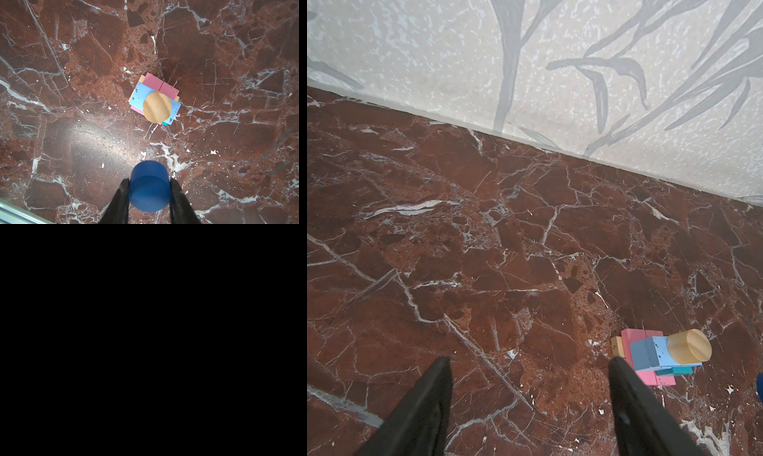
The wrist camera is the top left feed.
Query: Checking: how far is the dark blue cylinder at pixel (149,191) from my camera right now? I need it in m. Return JSON.
Result: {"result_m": 0.082}
Query: How far is the spot at pixel (249,206) from where the picture was taken? I need it in m. Return JSON.
Result: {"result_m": 0.275}
Query: Which is closer: the light blue block at pixel (139,94), the tan cylinder at pixel (156,107)? Return JSON.
Result: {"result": "tan cylinder"}
Query: How much further away from here is the spot at pixel (244,196) than the spot at pixel (133,184)? I need it in m. Return JSON.
Result: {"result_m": 0.186}
